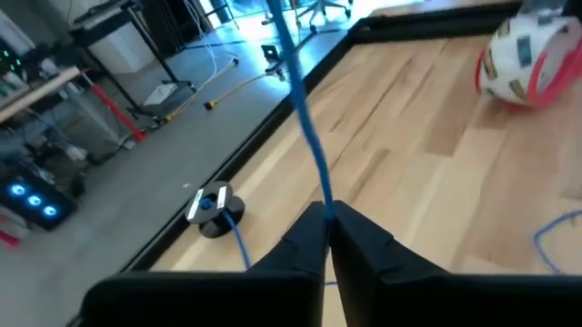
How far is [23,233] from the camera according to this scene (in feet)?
7.491

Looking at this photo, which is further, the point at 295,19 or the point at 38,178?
the point at 295,19

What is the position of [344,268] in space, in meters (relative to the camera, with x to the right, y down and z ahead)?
(0.014, 0.027, 0.079)

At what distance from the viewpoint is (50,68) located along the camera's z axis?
2471 millimetres

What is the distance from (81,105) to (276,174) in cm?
310.3

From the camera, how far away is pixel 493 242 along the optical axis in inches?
9.67

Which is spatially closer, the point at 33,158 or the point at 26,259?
the point at 26,259

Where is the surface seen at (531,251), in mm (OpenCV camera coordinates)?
(189, 68, 231)

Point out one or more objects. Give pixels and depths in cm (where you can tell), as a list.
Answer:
- thin blue cord [305, 119]
- black puck [214, 208]: 35.8 cm

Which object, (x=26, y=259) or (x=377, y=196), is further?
(x=26, y=259)

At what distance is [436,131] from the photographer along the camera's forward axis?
1.177ft

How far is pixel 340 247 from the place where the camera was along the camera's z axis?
82mm

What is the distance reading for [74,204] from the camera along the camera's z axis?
2.285 metres

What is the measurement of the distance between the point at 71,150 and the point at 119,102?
846 millimetres

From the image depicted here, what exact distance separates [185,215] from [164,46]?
4447mm

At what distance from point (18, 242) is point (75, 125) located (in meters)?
1.560

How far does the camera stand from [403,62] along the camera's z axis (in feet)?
1.635

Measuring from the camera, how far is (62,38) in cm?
259.3
